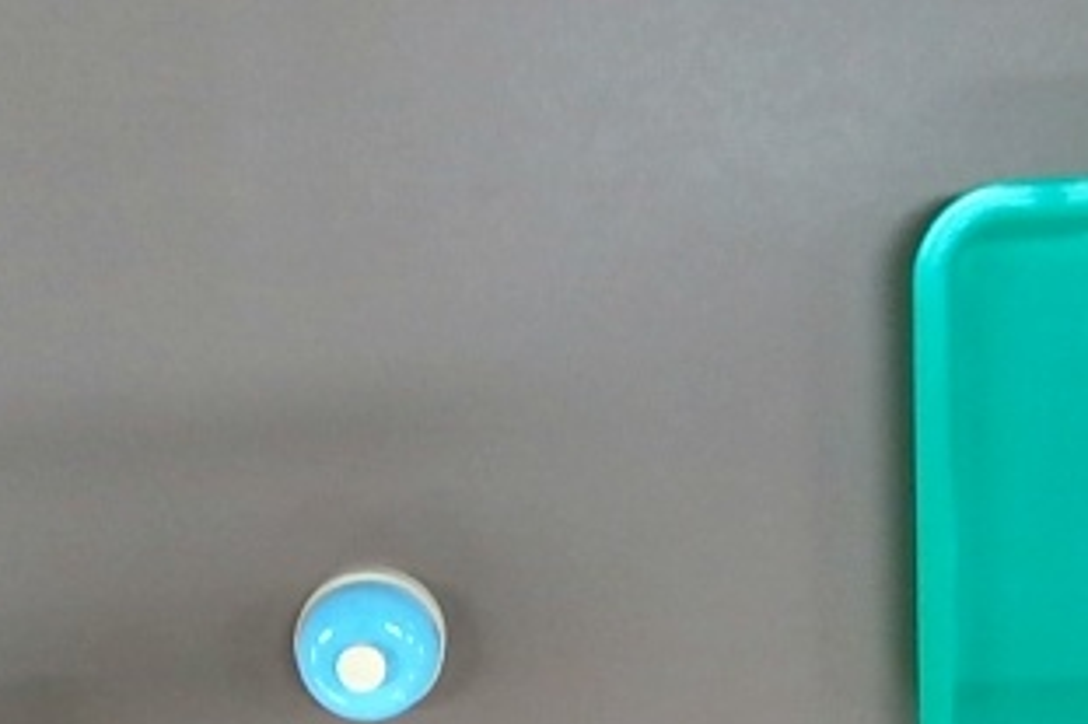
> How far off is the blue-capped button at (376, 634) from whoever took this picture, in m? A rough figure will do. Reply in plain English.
From the lens, the blue-capped button at (376, 634) is about 0.55 meters away.
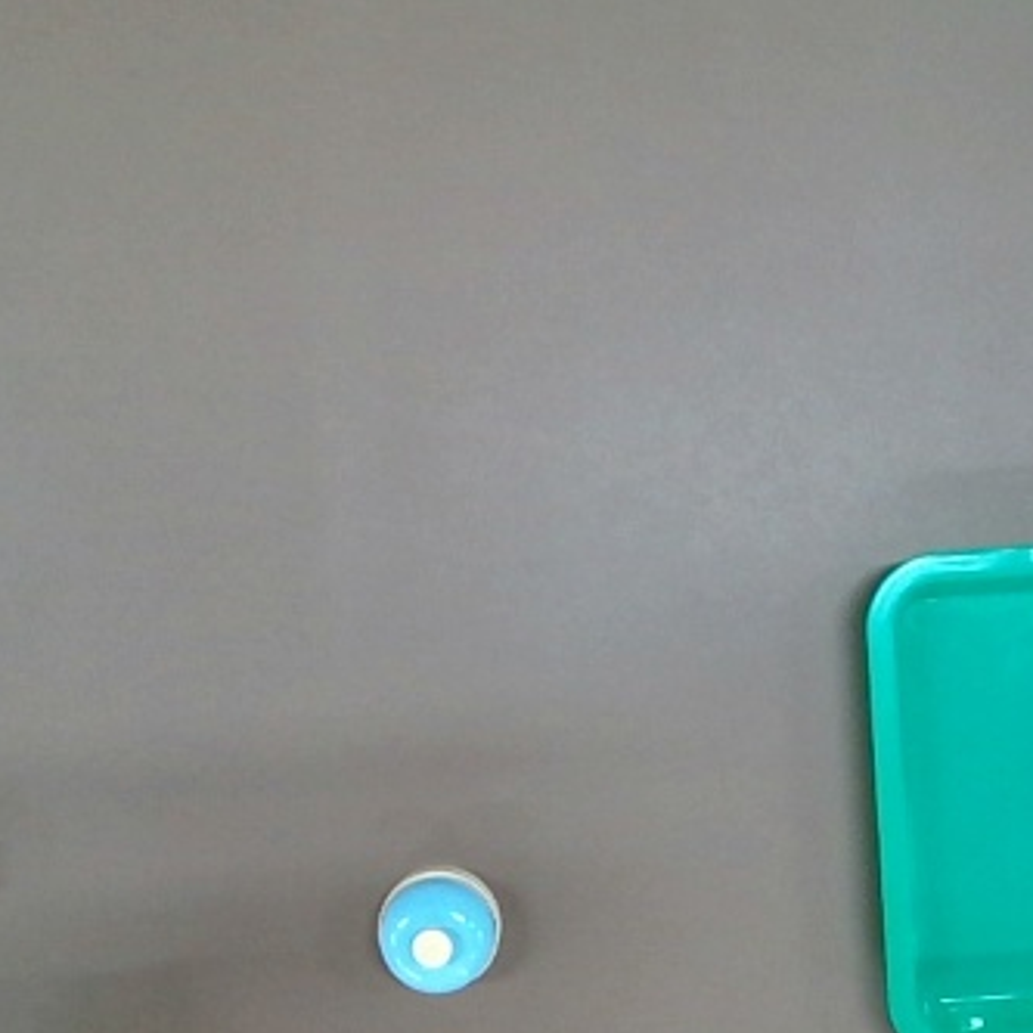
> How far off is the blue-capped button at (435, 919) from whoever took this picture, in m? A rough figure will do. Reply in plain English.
From the lens, the blue-capped button at (435, 919) is about 0.60 meters away.
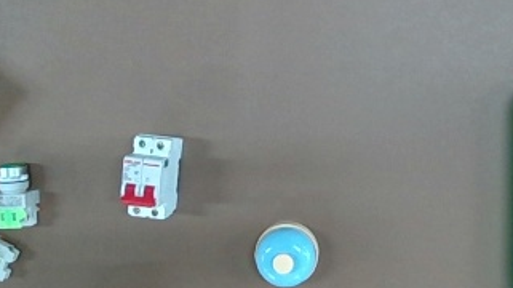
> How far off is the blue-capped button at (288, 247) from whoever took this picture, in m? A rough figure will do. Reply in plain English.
From the lens, the blue-capped button at (288, 247) is about 0.60 meters away.
